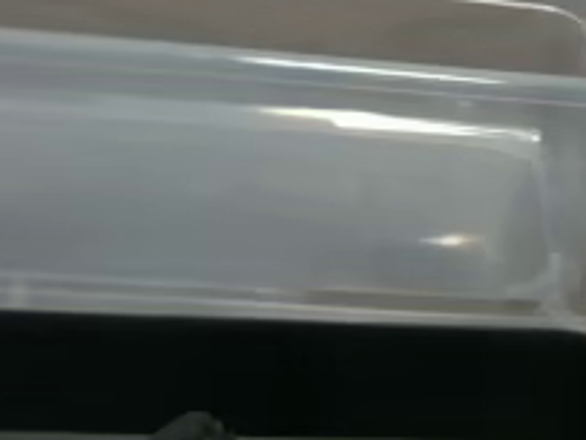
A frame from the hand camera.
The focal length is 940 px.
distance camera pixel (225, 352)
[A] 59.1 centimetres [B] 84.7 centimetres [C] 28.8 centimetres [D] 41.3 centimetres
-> [C] 28.8 centimetres
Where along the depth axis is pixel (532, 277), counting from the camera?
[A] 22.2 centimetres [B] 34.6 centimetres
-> [B] 34.6 centimetres
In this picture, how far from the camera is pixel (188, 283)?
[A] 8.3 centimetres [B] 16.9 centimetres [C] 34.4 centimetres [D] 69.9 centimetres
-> [C] 34.4 centimetres
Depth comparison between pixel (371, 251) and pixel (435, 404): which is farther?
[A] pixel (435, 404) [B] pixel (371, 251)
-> [B] pixel (371, 251)
